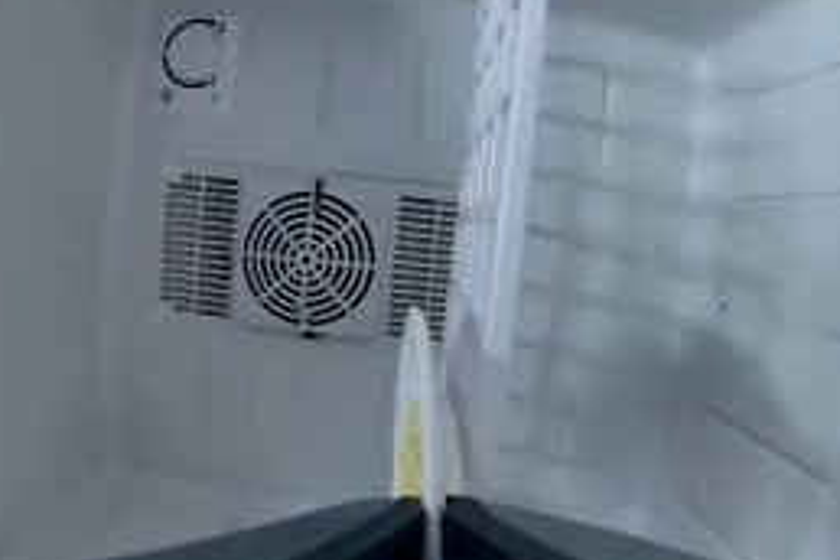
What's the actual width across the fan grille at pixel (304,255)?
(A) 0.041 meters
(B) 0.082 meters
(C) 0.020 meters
B
